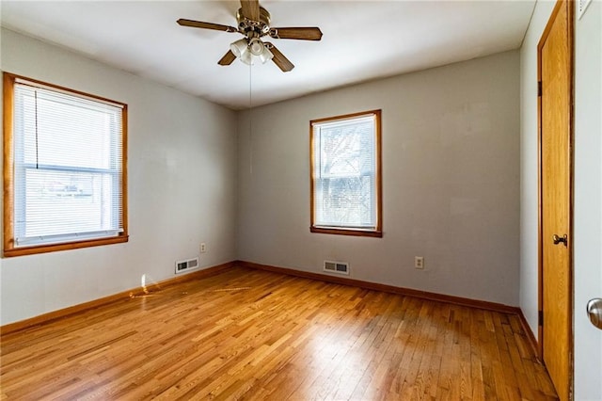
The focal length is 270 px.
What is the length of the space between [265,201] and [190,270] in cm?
148

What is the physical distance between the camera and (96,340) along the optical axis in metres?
2.19

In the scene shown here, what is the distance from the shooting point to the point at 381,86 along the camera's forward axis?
332 cm

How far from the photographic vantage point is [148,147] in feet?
11.0

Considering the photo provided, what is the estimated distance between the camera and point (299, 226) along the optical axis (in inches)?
157

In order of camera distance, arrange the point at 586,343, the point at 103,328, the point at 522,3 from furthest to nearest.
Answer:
the point at 103,328 → the point at 522,3 → the point at 586,343

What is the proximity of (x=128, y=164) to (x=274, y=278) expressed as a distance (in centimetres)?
236

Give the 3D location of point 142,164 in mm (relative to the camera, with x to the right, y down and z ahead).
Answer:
(-1930, -441, 3299)

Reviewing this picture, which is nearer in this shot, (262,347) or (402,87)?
(262,347)

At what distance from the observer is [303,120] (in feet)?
12.9

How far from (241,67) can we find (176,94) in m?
1.21

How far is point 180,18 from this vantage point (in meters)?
2.19

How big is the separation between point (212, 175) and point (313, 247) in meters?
1.91

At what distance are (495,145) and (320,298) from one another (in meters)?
2.42

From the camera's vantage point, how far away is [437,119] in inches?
117

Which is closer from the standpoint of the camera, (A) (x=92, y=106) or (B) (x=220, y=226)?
(A) (x=92, y=106)

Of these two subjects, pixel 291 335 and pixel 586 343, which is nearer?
pixel 586 343

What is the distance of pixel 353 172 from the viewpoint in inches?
140

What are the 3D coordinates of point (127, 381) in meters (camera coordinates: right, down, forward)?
(-1.08, 1.13, 1.69)

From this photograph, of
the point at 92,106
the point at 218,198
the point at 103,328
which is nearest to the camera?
the point at 103,328

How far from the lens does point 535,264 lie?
80.6 inches

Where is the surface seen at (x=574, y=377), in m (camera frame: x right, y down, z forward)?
(1.29, 0.84, 1.28)

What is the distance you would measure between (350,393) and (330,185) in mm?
2535
